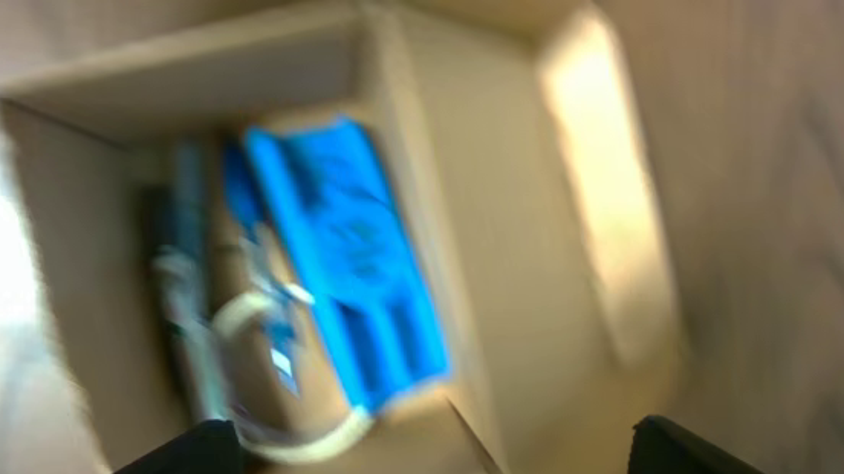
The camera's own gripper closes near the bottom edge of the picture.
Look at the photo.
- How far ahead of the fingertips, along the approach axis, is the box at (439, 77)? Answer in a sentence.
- The approach-axis offset between the TCP and the box at (439, 77) is 14.8 cm.
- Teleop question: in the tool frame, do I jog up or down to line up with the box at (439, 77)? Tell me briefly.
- You'd move up.
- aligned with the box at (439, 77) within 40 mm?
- No
